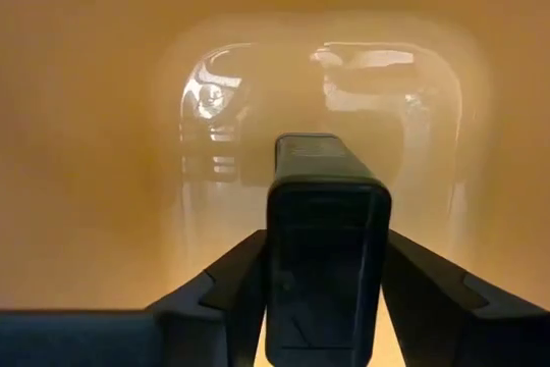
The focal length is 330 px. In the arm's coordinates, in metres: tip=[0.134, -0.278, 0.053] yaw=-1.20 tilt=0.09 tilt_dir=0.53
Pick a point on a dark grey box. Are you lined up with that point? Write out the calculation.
Dark grey box: pixel (324, 245)
Where the gripper would land: (324, 241)
Gap right in the image ≈ -0.002 m
Gap up in the image ≈ 0.011 m
Image right, in the arm's axes = (cos(yaw), sin(yaw)) = (cos(-1.20), sin(-1.20)) = (0.362, -0.932)
Image up, in the arm's axes = (-sin(yaw), cos(yaw)) = (0.932, 0.362)
Move = gap right × image right + gap up × image up = -0.002 × (0.362, -0.932) + 0.011 × (0.932, 0.362) = (0.010, 0.006) m
New position = tip + move = (0.134, -0.278) + (0.010, 0.006) = (0.144, -0.272) m
Length of the move = √(0.010² + 0.006²) = 0.012 m
Lined up (within 0.02 m)? 0.012 < 0.02, so yes
